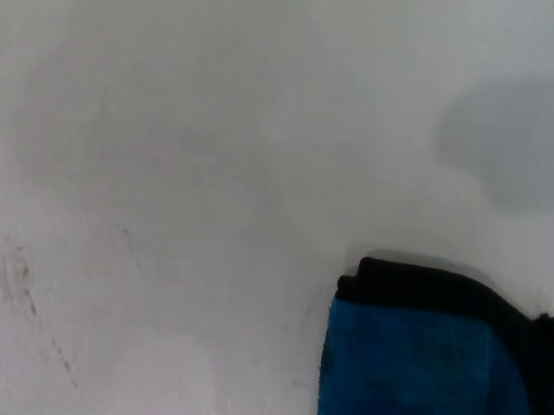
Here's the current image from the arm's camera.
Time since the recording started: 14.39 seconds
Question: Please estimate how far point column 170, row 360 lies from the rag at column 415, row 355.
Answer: about 3.8 inches

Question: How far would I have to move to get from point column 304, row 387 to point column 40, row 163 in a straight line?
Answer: about 5.8 inches

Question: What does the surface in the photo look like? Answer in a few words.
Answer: A pale, scuffed, smooth surface

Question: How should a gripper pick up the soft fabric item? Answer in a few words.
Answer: Pinch a folded edge

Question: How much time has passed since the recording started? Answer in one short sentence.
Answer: 14.39 seconds have passed since the recording started.

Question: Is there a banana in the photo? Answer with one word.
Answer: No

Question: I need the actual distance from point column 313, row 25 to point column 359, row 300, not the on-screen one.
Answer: about 4.8 inches

